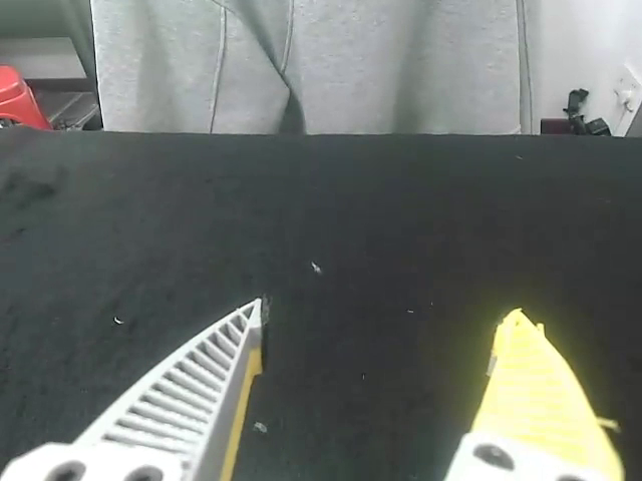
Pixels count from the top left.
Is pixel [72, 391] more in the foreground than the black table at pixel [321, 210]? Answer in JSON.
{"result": true}
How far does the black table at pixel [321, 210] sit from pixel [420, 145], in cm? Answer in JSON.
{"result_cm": 13.3}
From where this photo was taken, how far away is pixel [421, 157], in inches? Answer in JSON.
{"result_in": 16.9}
